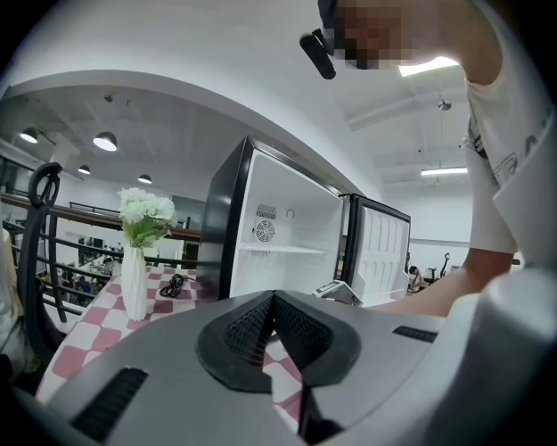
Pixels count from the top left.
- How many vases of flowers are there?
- One
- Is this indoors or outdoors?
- Indoors
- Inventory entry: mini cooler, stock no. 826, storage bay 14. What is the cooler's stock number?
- 826
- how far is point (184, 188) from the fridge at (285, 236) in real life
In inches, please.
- 192.2 in.
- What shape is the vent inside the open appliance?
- Round, with slots
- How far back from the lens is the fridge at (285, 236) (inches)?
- 22.5 in.
